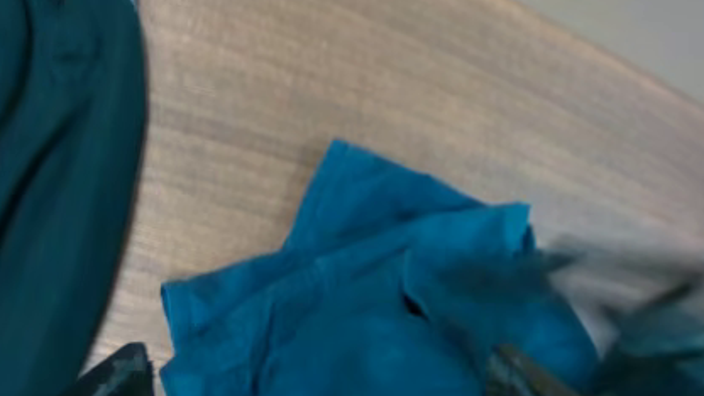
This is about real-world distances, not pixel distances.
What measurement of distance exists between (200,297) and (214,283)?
0.035 feet

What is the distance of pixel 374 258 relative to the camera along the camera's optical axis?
0.33 m

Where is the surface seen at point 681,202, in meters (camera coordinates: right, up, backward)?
(0.317, -0.004, -0.543)

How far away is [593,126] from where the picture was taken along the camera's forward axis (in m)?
0.52

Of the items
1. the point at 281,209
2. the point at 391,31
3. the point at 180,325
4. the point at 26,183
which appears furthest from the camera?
the point at 391,31

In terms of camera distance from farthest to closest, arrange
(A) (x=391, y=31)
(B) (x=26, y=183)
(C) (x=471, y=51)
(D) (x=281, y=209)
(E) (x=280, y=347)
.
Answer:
(C) (x=471, y=51) → (A) (x=391, y=31) → (D) (x=281, y=209) → (E) (x=280, y=347) → (B) (x=26, y=183)

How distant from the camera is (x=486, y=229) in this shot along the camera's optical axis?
1.167ft

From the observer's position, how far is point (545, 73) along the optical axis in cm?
50.6

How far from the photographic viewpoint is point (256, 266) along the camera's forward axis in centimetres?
30.8

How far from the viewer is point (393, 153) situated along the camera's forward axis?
39.2 cm

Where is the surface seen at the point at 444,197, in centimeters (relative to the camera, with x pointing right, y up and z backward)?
(6.0, 0.1, -36.8)

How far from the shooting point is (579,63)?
1.757ft

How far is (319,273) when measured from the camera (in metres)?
0.32

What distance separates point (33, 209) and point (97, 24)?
0.11 m

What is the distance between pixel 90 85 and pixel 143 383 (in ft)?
0.79

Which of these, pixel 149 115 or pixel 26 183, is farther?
pixel 149 115

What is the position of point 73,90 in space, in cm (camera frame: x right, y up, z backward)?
(-14.7, 5.7, -27.9)

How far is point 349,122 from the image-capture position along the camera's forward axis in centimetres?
38.1

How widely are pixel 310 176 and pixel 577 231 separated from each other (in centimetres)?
24.0

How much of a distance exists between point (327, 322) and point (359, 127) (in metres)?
0.14

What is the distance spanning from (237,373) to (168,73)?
0.591ft

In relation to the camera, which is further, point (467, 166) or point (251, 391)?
point (467, 166)

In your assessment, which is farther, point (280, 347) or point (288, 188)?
point (288, 188)
